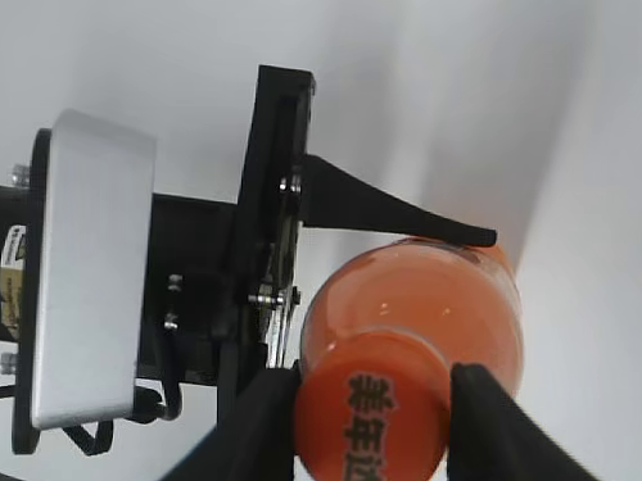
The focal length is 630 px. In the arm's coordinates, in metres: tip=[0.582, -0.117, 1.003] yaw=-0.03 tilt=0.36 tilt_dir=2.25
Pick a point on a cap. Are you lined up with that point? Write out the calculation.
Cap: at (367, 435)
Going straight down, the gripper lands at: (374, 415)
Offset right in the picture ≈ 0.000 m
Offset up in the picture ≈ -0.001 m
Picture right, in the arm's axes = (cos(yaw), sin(yaw)) = (cos(-0.03), sin(-0.03)) = (1.000, -0.030)
Picture up, in the arm's axes = (-sin(yaw), cos(yaw)) = (0.030, 1.000)
Move = offset right * picture right + offset up * picture up = 0.000 * (1.000, -0.030) + (-0.001) * (0.030, 1.000) = (0.000, -0.001) m
Goal = tip + move = (0.582, -0.117) + (0.000, -0.001) = (0.582, -0.118) m
Length of the move = sqrt(0.000^2 + (-0.001)^2) = 0.001 m
Lined up (within 0.02 m)? 0.001 < 0.02, so yes
